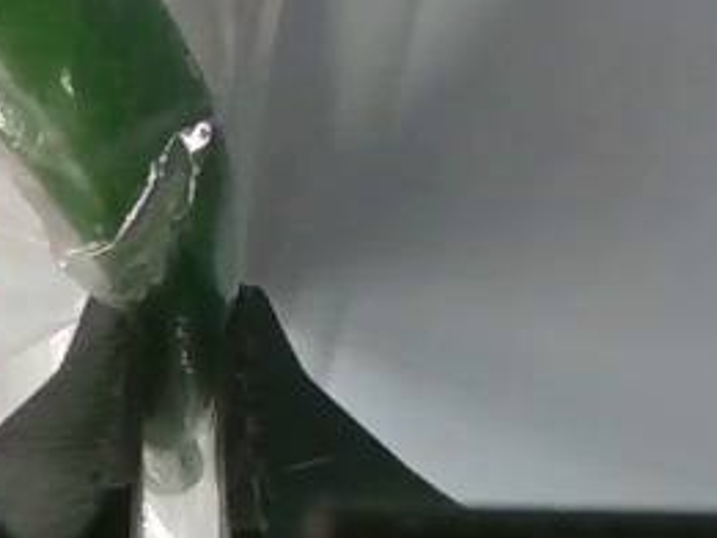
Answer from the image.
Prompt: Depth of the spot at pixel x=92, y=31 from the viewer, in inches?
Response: 4 in from the camera.

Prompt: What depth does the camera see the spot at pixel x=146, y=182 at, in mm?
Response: Approximately 112 mm.

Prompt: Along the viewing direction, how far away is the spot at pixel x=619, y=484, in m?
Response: 0.14 m from the camera.

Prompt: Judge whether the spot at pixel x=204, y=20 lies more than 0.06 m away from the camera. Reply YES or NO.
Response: YES

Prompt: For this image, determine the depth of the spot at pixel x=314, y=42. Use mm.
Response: Estimated at 127 mm.

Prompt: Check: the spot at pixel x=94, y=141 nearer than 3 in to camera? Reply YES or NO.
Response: NO

